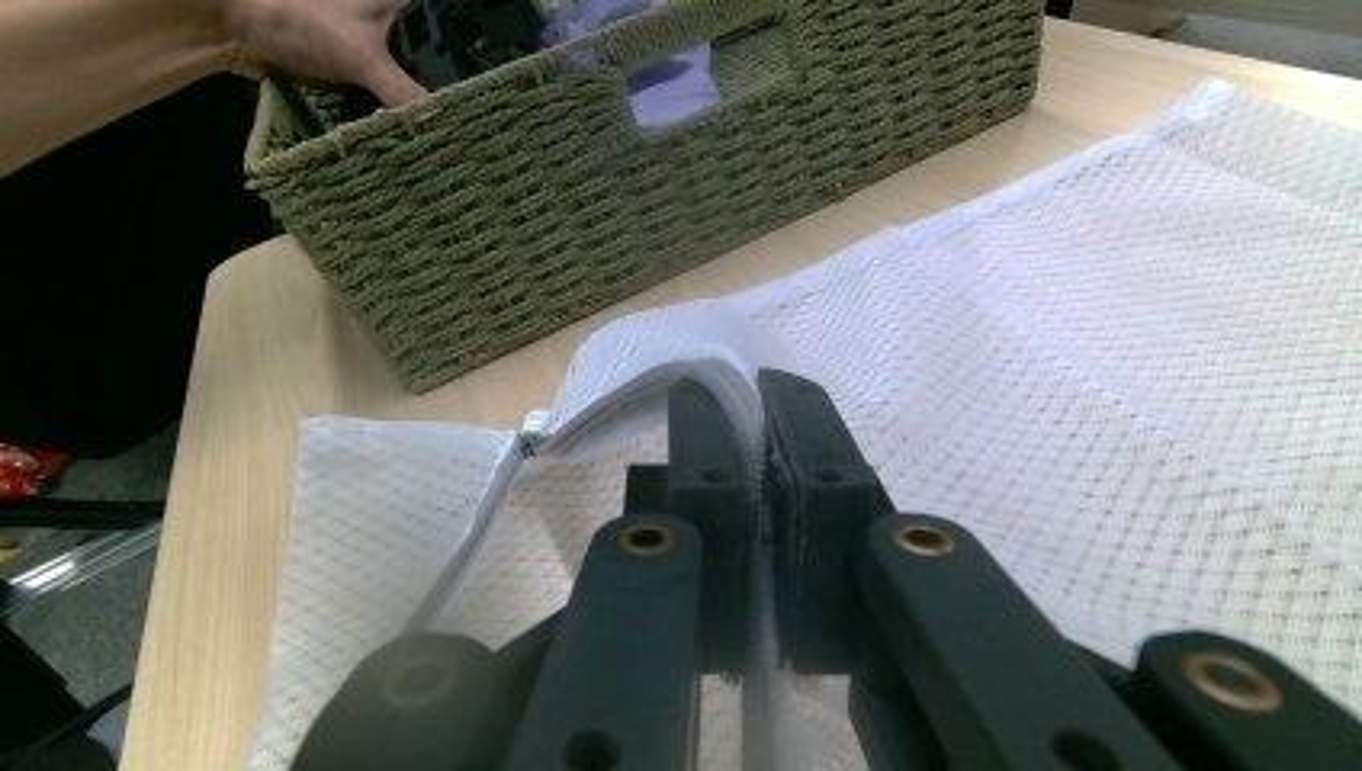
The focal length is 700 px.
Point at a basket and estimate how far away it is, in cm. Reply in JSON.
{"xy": [644, 207], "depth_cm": 32.8}
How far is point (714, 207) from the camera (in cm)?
34.2
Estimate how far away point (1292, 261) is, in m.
0.261
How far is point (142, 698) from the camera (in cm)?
24.8
